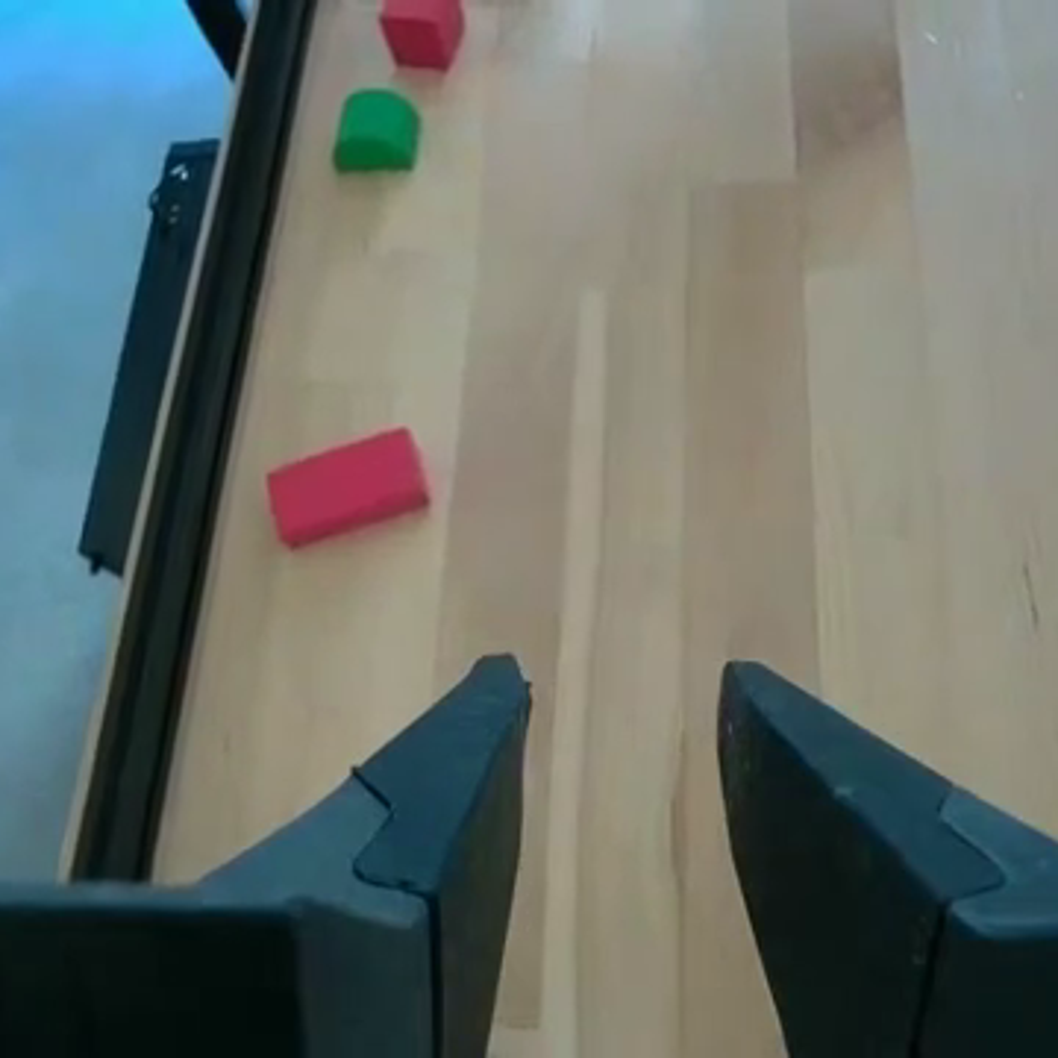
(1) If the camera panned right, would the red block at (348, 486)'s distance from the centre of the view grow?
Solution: Yes
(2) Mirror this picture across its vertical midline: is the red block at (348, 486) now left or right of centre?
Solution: Right
